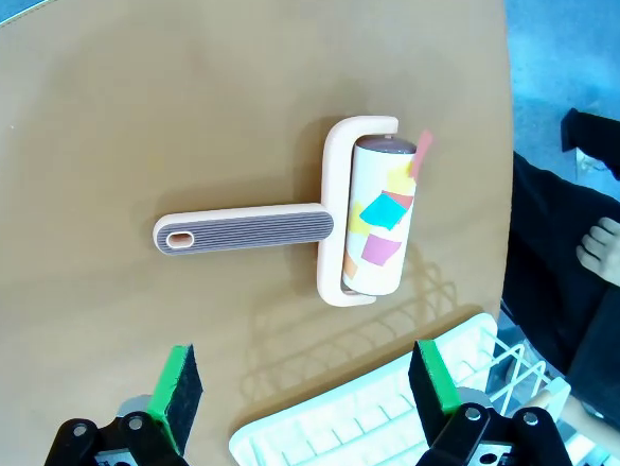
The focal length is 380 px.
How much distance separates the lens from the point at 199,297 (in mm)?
259

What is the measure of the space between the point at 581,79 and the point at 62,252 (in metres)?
2.10

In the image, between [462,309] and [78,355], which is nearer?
[78,355]

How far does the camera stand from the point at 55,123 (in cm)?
18.1

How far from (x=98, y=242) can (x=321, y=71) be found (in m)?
0.18

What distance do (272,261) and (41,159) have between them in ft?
0.56

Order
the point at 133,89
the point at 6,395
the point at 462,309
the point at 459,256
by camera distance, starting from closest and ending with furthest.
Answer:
the point at 133,89
the point at 6,395
the point at 459,256
the point at 462,309

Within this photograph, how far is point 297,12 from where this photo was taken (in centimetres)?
20.9

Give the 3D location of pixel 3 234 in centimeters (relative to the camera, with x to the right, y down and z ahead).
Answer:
(-19.4, -0.1, 18.8)

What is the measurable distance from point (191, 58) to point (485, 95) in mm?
231

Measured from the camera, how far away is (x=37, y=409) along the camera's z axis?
0.24 meters

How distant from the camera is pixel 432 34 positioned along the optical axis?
0.25 metres

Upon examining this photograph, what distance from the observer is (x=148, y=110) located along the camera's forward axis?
0.20 metres

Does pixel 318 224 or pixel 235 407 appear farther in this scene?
pixel 235 407

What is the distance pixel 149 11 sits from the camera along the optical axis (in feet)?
0.58

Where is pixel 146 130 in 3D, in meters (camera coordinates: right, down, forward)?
(-0.094, -0.061, 0.205)

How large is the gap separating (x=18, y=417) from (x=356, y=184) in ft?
1.11

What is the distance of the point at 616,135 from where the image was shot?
1.22 m

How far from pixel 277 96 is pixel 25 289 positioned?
21.0 centimetres

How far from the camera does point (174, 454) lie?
76 millimetres

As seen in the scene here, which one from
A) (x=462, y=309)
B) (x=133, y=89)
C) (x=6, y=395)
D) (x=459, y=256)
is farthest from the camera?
(x=462, y=309)

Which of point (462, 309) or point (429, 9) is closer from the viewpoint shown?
point (429, 9)

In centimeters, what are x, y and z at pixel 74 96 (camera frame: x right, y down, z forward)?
(-13.3, -7.9, 18.0)
